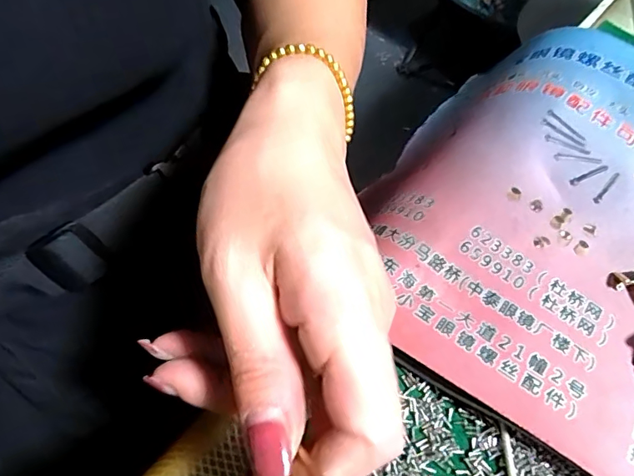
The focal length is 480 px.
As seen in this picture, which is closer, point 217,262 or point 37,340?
point 217,262

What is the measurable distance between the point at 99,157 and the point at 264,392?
193 mm

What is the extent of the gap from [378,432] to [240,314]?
54 mm

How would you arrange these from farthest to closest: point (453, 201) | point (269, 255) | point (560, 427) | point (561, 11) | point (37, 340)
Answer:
point (561, 11) > point (37, 340) > point (453, 201) > point (560, 427) > point (269, 255)

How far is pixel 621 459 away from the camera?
6.77 inches

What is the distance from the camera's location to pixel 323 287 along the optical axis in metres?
0.141

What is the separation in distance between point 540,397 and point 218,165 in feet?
0.505

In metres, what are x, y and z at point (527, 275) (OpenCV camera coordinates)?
(0.100, 0.018, 0.217)

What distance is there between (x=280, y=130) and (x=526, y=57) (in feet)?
0.699

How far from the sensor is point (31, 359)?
0.999 feet

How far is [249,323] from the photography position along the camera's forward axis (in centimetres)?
15.1

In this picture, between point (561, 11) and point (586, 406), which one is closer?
point (586, 406)

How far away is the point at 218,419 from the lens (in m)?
0.198

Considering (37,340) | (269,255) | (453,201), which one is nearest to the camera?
(269,255)

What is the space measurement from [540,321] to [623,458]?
6.1cm

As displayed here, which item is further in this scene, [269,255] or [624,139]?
[624,139]

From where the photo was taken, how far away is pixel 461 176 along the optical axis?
249 millimetres

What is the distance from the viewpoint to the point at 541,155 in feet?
0.802

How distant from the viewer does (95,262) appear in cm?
30.0

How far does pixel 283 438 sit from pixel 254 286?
0.150 ft

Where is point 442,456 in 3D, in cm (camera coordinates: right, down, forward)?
(5.0, 8.7, 18.6)

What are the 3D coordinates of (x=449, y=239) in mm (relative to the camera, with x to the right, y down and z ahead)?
(64, 1, 226)

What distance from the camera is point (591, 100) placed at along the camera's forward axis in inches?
10.28
